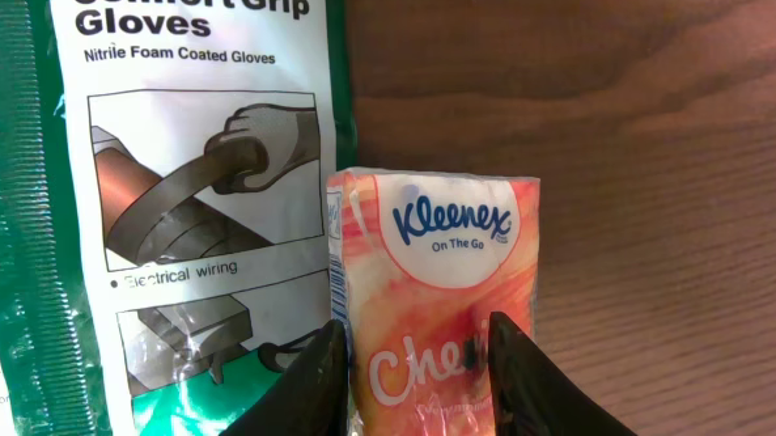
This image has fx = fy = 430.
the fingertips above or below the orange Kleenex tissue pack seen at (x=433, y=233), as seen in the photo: below
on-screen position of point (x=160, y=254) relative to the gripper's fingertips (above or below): above
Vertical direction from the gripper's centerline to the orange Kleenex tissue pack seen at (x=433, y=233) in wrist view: up
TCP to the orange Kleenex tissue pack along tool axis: 6mm
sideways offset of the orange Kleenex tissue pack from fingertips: right by 6mm
